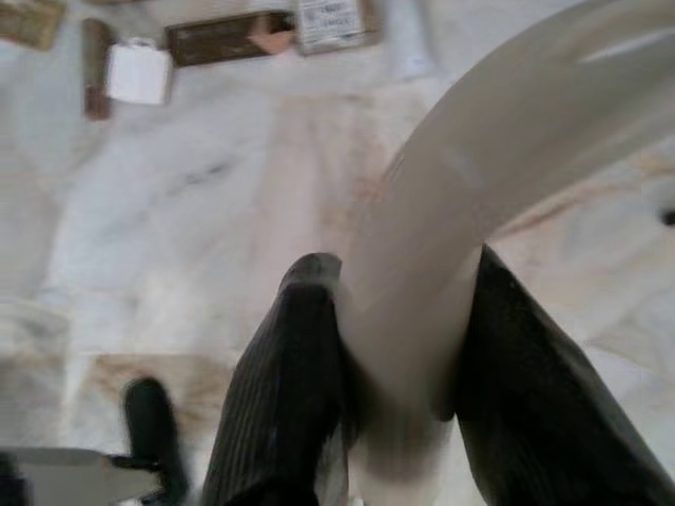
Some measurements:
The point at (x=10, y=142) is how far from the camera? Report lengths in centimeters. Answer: 74.4 cm
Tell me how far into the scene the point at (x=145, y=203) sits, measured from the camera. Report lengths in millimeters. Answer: 691 mm
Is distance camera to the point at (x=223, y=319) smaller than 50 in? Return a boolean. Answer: True
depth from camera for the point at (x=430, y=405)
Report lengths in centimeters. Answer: 6.8 cm
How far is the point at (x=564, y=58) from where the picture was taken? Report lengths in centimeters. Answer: 7.4 cm
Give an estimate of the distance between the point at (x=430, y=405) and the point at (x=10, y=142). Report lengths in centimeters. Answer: 91.9 cm
